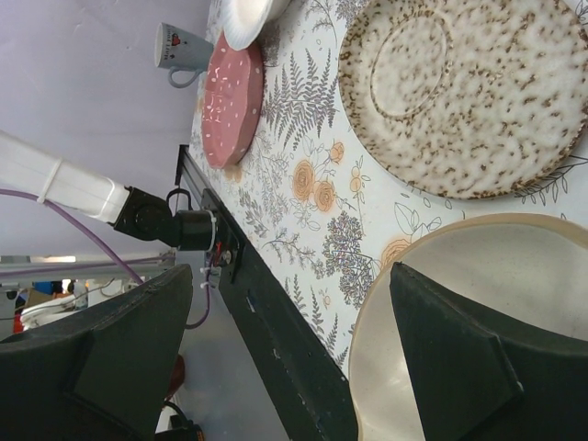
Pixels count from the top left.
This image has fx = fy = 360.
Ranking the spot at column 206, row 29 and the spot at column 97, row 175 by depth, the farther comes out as the spot at column 206, row 29.
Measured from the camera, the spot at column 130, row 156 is 75.1 cm away.
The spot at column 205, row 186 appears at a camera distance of 64.1 cm.
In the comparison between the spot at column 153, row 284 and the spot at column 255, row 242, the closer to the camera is the spot at column 153, row 284.
